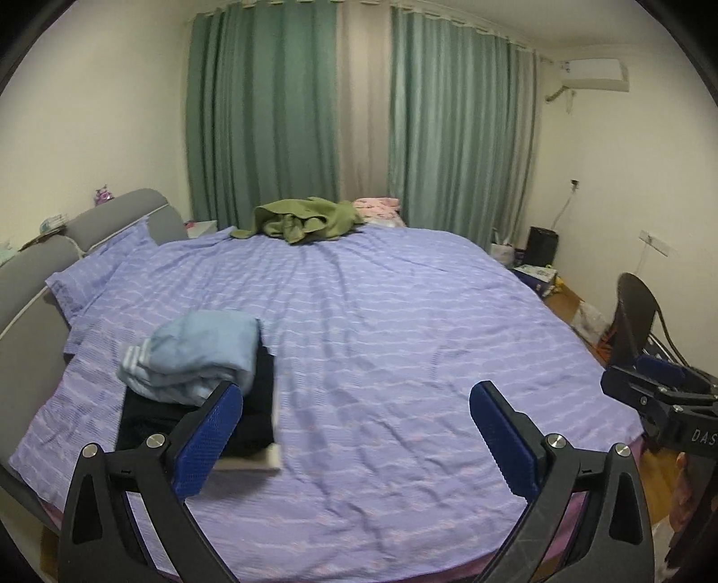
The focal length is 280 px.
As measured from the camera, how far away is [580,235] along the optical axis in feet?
6.370

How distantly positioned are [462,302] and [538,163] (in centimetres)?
258.4

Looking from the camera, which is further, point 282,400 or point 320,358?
point 320,358

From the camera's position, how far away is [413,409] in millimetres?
561

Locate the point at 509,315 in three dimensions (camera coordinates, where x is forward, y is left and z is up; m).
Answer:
(0.907, -0.569, -0.041)

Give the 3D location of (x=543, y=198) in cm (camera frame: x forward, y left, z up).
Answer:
(231.6, -203.9, 115.5)

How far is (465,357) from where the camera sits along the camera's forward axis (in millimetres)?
709

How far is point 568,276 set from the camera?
2174 mm

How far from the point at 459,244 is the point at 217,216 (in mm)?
2008

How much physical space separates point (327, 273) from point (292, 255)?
269 mm

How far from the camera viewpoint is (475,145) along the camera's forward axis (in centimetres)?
210.3

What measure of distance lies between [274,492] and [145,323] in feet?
2.061

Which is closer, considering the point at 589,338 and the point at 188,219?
the point at 589,338

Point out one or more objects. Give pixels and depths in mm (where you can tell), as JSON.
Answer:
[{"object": "green curtains", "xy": [269, 112], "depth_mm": 1810}, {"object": "grey headboard", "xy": [54, 250]}, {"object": "purple bed", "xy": [404, 337], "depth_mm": 772}]

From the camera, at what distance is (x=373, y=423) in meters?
0.531

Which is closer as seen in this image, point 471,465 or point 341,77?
point 471,465

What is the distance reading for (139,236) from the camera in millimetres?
998

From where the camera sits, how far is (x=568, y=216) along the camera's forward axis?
6.716ft
